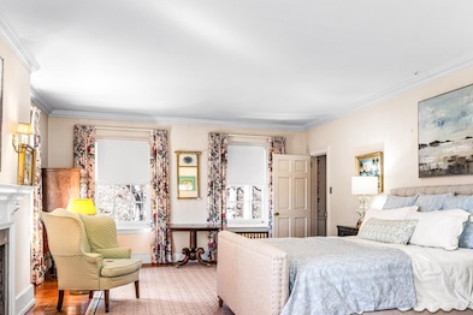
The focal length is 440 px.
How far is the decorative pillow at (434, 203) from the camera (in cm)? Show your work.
Opposite edges: (416, 198), (454, 196)
True size ~ 38.8 cm
Apparent size = sqrt((454 - 416)**2 + (198 - 196)**2) = 38 px
Distance from the camera = focal length * true size / apparent size = 440 * 38.8 / 38 = 449.3 cm
